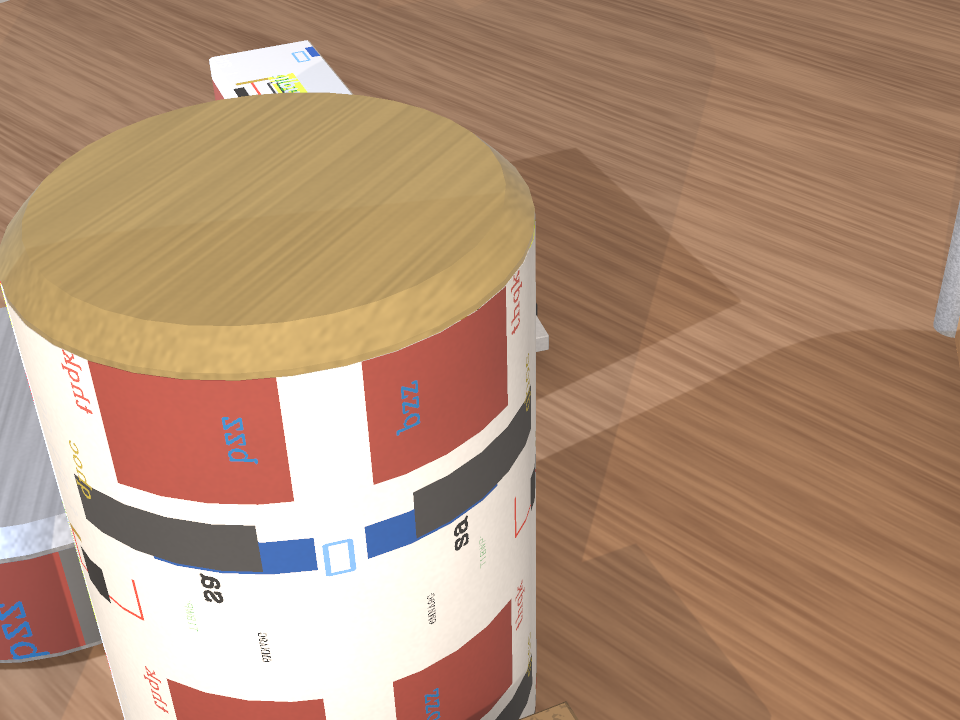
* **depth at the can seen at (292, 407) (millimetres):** 156
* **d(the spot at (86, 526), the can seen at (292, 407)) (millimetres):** 45
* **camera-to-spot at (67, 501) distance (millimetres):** 186
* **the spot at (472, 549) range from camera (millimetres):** 186
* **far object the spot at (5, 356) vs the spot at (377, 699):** spot at (5, 356)
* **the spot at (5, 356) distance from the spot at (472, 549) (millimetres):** 142
